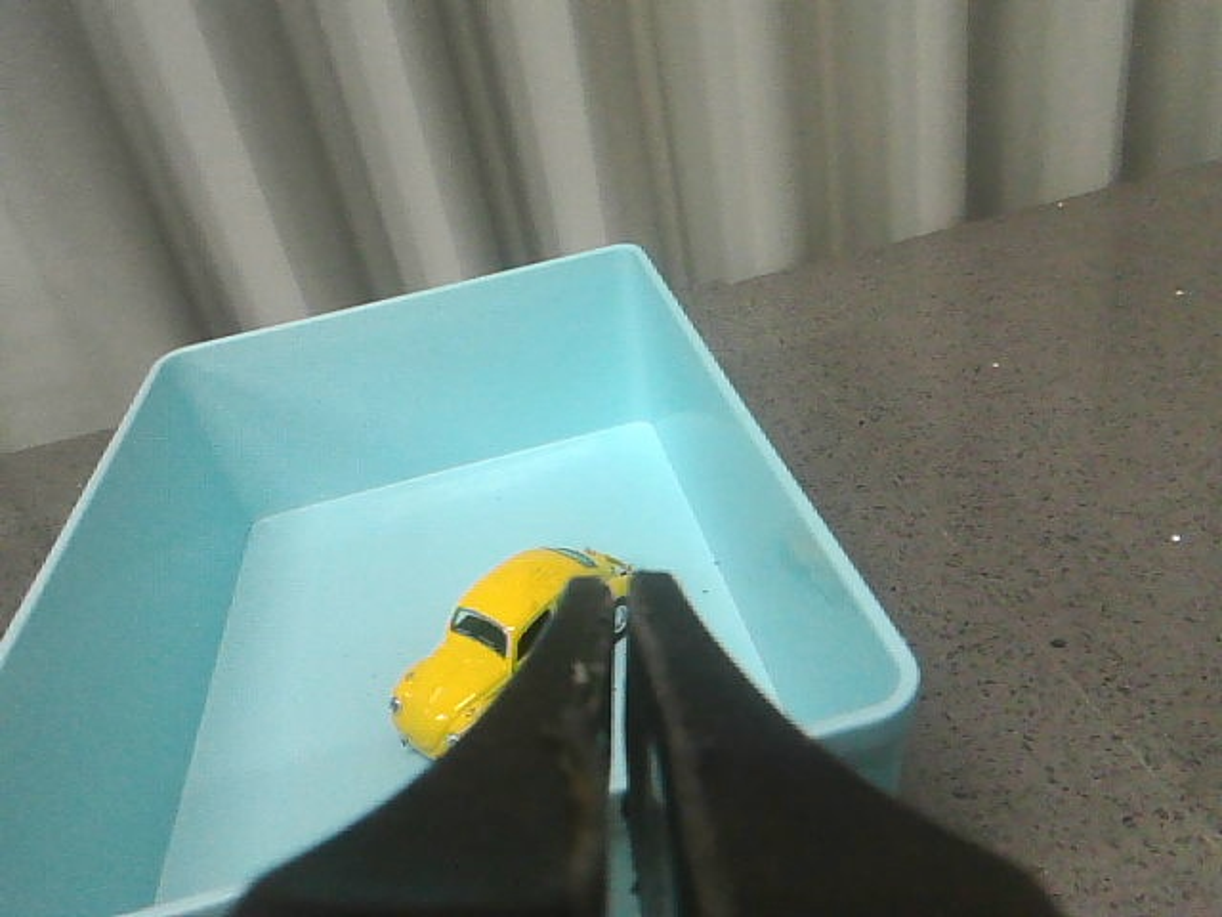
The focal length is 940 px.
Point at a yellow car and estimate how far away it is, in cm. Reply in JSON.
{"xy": [440, 698], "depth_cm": 33.2}
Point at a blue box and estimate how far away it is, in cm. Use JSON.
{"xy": [308, 482], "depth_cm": 50.4}
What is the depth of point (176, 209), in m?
0.612
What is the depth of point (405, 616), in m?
0.418
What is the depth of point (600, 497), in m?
0.469
